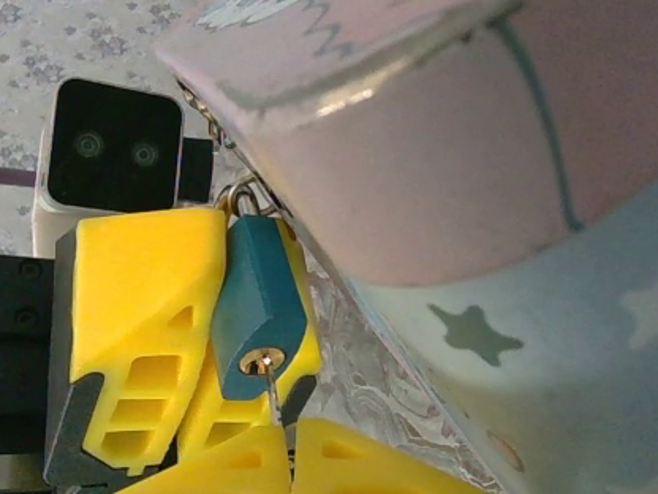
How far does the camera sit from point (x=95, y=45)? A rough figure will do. 75 cm
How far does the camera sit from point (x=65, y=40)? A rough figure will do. 73 cm
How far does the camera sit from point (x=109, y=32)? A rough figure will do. 76 cm
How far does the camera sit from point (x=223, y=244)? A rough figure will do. 12 cm
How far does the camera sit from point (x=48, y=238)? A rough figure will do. 19 cm
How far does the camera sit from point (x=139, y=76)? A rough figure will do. 77 cm
